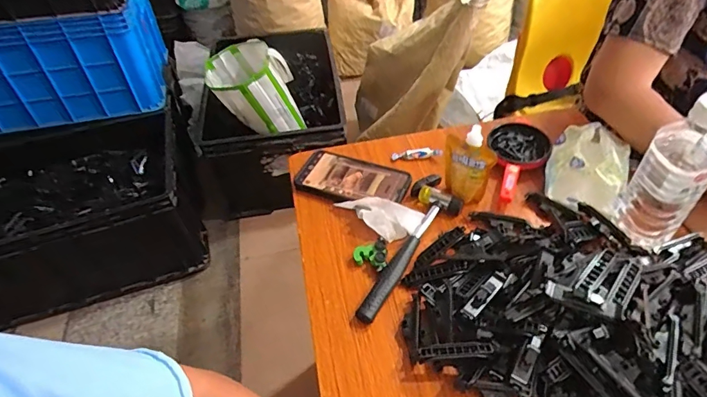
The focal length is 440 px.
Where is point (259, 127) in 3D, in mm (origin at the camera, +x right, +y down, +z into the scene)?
(-269, -206, 1313)

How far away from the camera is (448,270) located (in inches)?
20.45

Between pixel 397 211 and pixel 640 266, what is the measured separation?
0.931ft

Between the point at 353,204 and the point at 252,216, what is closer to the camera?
the point at 353,204

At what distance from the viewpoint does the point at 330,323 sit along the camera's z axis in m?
0.505

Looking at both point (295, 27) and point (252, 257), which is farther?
point (295, 27)

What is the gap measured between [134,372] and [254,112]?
1.015 m

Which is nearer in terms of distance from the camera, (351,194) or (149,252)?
(351,194)

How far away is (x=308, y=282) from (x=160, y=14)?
1.795 meters

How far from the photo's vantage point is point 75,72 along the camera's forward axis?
4.454 feet

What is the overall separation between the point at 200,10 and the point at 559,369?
7.169ft

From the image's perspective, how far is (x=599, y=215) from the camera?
55.5 cm

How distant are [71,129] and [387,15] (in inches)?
47.93

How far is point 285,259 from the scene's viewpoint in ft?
4.595

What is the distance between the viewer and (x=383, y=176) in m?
0.650

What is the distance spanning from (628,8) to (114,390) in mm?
713

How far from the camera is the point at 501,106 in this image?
106.0 cm

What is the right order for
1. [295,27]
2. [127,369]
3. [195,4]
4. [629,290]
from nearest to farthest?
1. [127,369]
2. [629,290]
3. [295,27]
4. [195,4]

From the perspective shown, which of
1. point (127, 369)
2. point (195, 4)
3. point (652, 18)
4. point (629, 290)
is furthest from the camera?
point (195, 4)

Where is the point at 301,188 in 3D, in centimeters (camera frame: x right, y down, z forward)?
(-7.5, -1.4, 65.3)

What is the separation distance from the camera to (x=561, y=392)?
40.9 cm

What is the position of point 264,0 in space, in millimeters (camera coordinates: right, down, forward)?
(-329, -739, 1700)

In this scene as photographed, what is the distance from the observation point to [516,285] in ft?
1.602
